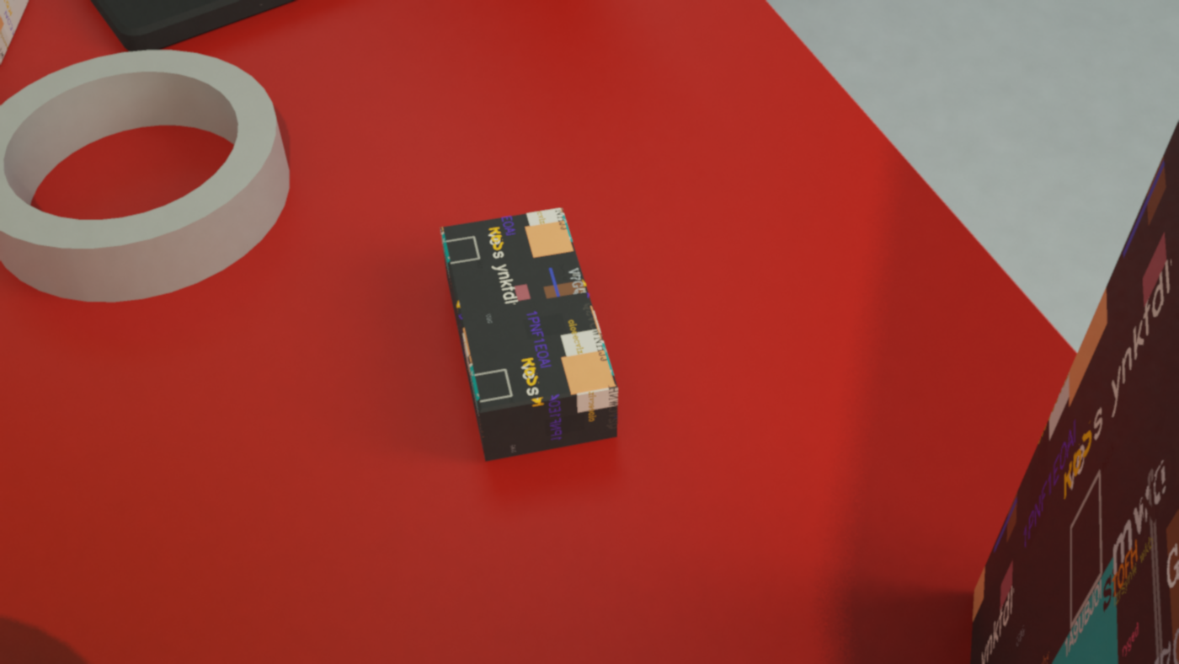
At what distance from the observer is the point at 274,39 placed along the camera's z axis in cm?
49.6

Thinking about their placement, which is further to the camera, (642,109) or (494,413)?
(642,109)

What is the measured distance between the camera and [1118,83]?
198.7cm

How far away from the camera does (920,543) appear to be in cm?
34.1

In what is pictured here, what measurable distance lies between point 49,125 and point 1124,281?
359mm

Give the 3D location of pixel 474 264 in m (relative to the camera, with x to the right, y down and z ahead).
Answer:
(-0.035, -0.020, 0.379)

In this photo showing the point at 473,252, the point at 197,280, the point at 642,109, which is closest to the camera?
the point at 473,252

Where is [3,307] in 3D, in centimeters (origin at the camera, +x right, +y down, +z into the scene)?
(-18.7, -0.8, 40.1)

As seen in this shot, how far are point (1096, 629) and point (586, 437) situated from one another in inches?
7.01

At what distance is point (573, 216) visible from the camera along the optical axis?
427 millimetres

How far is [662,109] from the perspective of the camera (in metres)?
0.465

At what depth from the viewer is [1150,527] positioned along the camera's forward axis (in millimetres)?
186

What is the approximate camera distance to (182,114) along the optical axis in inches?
17.97

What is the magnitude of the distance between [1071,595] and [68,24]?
1.443 feet

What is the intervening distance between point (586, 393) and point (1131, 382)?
6.41 inches

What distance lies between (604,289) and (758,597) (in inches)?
4.67

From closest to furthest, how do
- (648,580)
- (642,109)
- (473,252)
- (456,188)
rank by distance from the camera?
(648,580), (473,252), (456,188), (642,109)

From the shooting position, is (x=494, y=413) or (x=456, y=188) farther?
(x=456, y=188)

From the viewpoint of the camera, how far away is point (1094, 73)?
200.5 cm

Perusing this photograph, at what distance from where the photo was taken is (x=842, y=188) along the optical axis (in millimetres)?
436

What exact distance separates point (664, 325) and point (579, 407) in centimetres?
5.6

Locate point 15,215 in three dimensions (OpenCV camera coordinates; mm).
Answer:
(-180, -37, 395)

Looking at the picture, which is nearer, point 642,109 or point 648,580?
point 648,580
